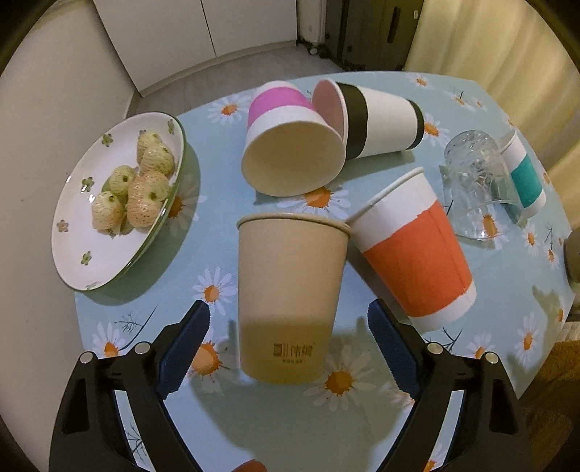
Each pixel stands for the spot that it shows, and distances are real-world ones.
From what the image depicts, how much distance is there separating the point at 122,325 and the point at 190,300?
0.271 feet

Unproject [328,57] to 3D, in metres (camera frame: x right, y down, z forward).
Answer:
(0.214, -1.042, 0.928)

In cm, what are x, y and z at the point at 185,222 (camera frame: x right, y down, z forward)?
(-9.3, -1.8, 18.2)

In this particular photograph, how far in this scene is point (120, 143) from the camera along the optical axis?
0.196 metres

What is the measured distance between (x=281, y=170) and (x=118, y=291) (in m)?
0.185

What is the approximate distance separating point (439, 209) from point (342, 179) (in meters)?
0.096

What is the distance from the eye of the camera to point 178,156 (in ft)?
0.567

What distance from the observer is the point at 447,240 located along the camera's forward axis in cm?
10.9

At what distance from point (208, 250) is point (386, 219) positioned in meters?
0.134

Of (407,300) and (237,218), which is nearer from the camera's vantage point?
(407,300)

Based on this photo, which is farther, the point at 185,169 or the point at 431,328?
the point at 185,169

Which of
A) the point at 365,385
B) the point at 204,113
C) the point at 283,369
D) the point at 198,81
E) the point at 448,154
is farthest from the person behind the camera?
the point at 198,81

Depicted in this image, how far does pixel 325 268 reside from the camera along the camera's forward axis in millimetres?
111

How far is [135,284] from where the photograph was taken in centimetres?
16.6

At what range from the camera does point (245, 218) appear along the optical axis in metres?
0.115

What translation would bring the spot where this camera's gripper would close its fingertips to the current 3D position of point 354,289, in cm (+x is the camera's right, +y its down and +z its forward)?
(4.8, 0.0, 3.1)

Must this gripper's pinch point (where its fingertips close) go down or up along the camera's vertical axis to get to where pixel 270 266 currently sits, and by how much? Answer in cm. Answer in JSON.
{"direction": "up", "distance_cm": 2.3}

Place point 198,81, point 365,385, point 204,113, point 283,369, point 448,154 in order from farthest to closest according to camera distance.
point 198,81 → point 204,113 → point 448,154 → point 365,385 → point 283,369

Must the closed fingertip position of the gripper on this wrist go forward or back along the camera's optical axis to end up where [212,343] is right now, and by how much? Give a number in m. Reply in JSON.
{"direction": "forward", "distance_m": 0.021}

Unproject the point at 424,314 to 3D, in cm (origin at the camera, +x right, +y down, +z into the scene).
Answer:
(7.9, 4.2, 11.1)

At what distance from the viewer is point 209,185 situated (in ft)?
0.632

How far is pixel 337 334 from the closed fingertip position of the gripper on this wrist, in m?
0.051

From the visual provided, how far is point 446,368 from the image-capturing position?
0.056m

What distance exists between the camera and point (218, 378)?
142 mm

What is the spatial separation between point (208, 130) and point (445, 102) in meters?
0.346

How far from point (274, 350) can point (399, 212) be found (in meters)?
0.094

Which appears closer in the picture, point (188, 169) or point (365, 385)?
point (365, 385)
